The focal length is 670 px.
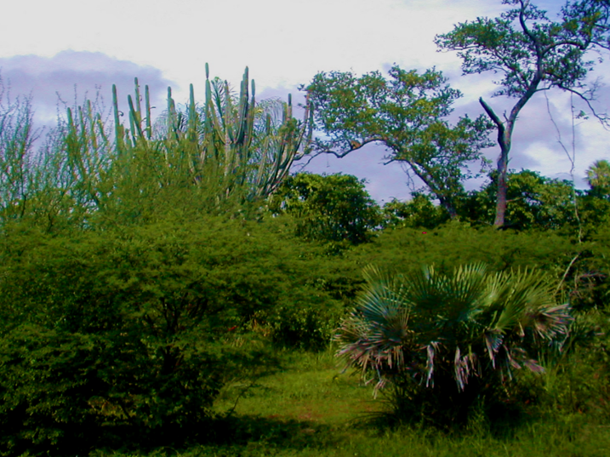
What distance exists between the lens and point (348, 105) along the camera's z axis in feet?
77.8

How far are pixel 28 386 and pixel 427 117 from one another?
61.6 ft

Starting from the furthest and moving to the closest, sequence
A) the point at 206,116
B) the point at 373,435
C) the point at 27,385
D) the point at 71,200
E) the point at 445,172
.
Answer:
1. the point at 445,172
2. the point at 206,116
3. the point at 71,200
4. the point at 373,435
5. the point at 27,385

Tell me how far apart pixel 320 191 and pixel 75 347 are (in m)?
15.3

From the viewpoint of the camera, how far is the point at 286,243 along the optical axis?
9.70m

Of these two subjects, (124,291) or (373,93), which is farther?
(373,93)

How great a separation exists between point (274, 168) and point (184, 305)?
13.0m

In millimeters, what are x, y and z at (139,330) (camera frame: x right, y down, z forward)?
(-1999, 1237, 8151)

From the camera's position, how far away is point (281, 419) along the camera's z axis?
10.7 meters

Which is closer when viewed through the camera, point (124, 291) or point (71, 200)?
point (124, 291)

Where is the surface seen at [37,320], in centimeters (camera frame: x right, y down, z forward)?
(-321, 110, 808)

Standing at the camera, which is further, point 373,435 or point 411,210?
point 411,210

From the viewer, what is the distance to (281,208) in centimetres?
2254

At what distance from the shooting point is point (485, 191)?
23637mm

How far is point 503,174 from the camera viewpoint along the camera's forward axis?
21969 millimetres

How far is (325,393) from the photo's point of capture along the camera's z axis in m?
12.8

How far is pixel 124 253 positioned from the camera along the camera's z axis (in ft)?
26.7

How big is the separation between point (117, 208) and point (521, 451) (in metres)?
7.11

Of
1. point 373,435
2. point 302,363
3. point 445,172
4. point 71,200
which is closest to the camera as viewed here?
point 373,435

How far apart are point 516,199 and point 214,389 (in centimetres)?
1649

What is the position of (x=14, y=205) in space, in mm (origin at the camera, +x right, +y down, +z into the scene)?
(-5176, -410, 12033)

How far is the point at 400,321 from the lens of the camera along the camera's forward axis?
8.85 metres

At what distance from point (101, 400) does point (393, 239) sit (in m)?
9.62
